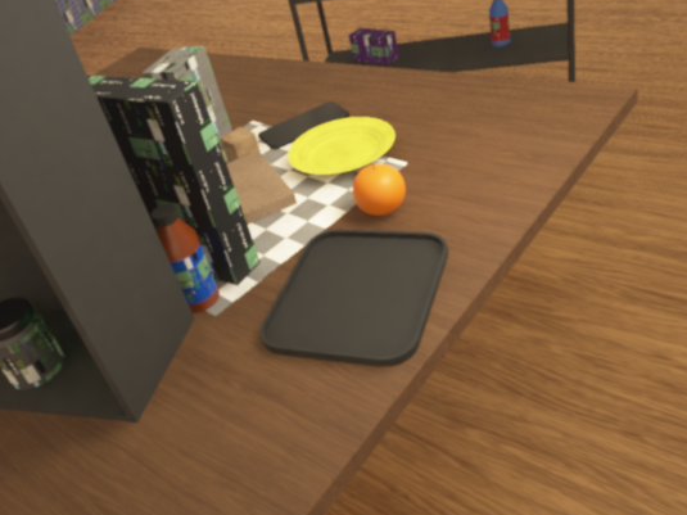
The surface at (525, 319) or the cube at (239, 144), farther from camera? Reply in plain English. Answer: Of the surface at (525, 319) and the cube at (239, 144), the one with the larger depth is the surface at (525, 319).
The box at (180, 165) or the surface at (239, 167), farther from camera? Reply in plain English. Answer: Of the box at (180, 165) and the surface at (239, 167), the one with the larger depth is the surface at (239, 167).
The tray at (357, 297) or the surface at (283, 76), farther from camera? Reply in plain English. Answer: Of the tray at (357, 297) and the surface at (283, 76), the one with the larger depth is the surface at (283, 76).
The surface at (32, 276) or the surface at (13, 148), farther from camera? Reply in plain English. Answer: Of the surface at (32, 276) and the surface at (13, 148), the one with the larger depth is the surface at (32, 276).
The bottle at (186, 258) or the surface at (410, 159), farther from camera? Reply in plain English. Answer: Of the bottle at (186, 258) and the surface at (410, 159), the one with the larger depth is the surface at (410, 159).
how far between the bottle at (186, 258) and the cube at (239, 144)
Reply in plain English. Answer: A string stretched from the bottle at (186, 258) to the cube at (239, 144) would measure 37.0 centimeters.
